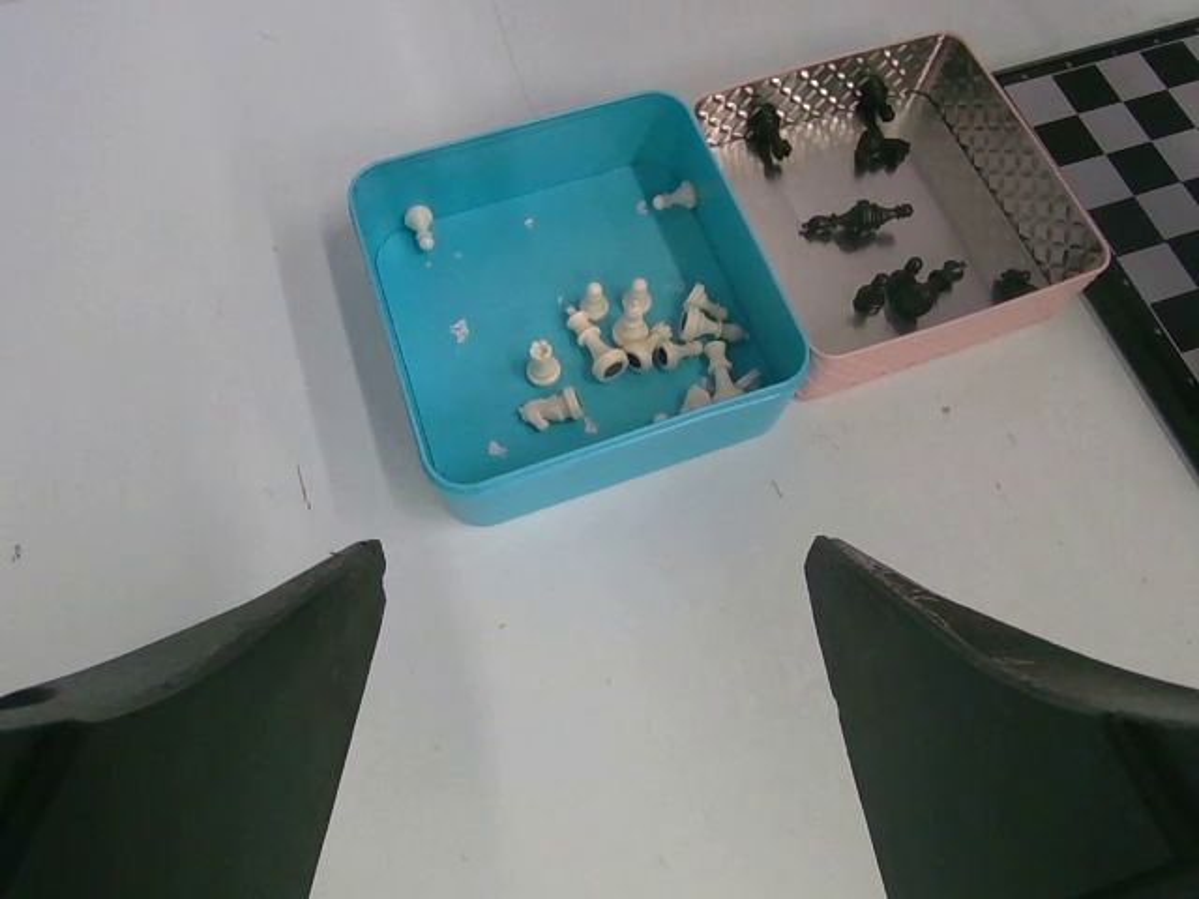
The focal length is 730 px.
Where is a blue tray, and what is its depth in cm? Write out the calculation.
Position in the image: (538, 201)
Endpoints: (534, 122), (635, 475)
Size in the image = sqrt((635 - 534)**2 + (475 - 122)**2) = 367 px
Real size ~ 19.4 cm
Distance from the camera = focal length * real size / size in the image = 730 * 19.4 / 367 = 38.6 cm
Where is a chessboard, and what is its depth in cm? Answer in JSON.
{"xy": [1113, 107], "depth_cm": 44.1}
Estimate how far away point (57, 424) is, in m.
0.378
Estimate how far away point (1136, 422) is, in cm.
38.9
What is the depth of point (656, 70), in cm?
46.4
